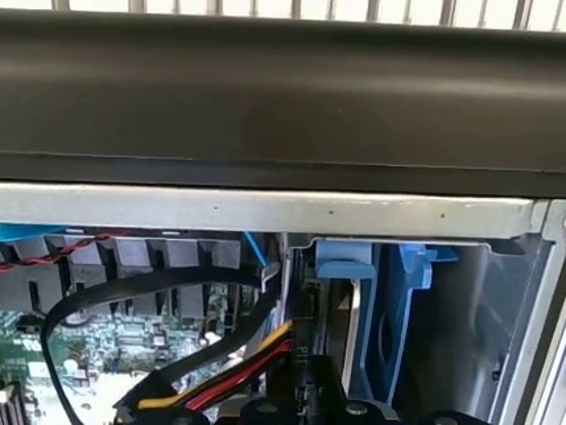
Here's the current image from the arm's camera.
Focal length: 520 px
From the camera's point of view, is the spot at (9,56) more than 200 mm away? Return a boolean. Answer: False
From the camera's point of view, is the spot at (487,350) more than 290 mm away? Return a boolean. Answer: False
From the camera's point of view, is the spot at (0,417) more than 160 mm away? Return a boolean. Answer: True
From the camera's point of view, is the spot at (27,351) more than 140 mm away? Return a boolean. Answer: True
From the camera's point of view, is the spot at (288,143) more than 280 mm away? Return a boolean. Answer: False
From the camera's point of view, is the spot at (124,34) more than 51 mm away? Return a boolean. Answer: True
